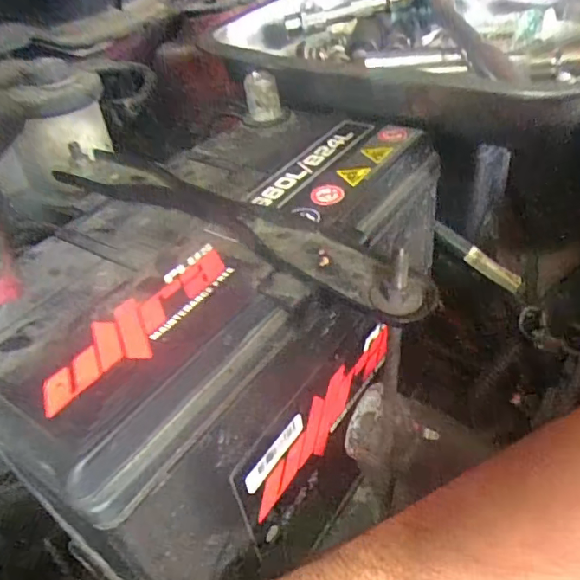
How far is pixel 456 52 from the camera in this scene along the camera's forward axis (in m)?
0.323

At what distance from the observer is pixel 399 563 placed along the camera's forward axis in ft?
0.591

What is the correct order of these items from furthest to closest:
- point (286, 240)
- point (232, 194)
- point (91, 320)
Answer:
point (232, 194) → point (286, 240) → point (91, 320)

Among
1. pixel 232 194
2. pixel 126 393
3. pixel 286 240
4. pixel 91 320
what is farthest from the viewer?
pixel 232 194

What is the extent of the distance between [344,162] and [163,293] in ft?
0.377

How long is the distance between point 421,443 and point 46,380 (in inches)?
6.69

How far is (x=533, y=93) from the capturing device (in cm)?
31.7

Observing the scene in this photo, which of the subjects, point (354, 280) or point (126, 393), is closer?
point (126, 393)

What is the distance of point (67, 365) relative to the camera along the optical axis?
0.165 metres

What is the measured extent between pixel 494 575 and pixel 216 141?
0.779ft

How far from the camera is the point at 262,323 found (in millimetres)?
182

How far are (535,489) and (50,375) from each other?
0.163m

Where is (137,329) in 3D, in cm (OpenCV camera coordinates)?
(-5.2, 1.3, 17.5)

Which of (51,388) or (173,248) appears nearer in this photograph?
(51,388)

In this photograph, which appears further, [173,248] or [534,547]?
[173,248]

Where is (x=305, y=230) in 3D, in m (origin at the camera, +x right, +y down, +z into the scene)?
(0.006, -0.023, 0.203)

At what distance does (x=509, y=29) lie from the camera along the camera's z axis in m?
0.335

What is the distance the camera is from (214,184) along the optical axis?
0.814 ft

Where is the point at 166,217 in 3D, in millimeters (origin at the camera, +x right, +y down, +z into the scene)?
(-55, -32, 228)

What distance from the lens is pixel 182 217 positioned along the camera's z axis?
226 mm

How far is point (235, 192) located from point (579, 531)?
0.185m

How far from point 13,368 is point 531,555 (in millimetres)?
176

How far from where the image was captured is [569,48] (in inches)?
11.95
